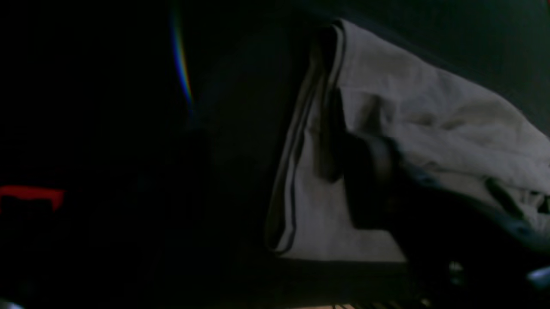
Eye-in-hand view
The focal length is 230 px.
### Which object has the greater depth, the point at (x=371, y=237) or the point at (x=218, y=164)? Return JSON.
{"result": "point at (x=371, y=237)"}

### Which object, the point at (x=219, y=129) or the point at (x=478, y=49), has more distance to the camera? Return JSON.
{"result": "point at (x=478, y=49)"}

### Tell me how far into the scene the point at (x=227, y=98) sits, measured from the camera. I need it in centimeters. Return JSON.
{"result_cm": 15.1}

